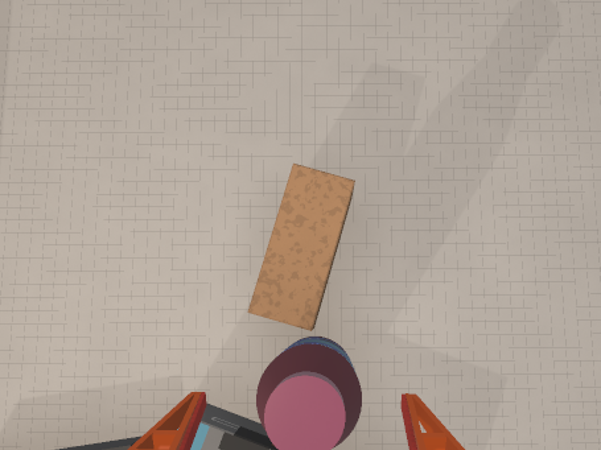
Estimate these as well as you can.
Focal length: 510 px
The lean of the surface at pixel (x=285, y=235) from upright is 90°.
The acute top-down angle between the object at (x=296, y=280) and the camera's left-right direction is 73°.
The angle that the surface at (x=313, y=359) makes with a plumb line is 23°.
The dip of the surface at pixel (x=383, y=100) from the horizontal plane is 0°.
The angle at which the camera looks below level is 80°.
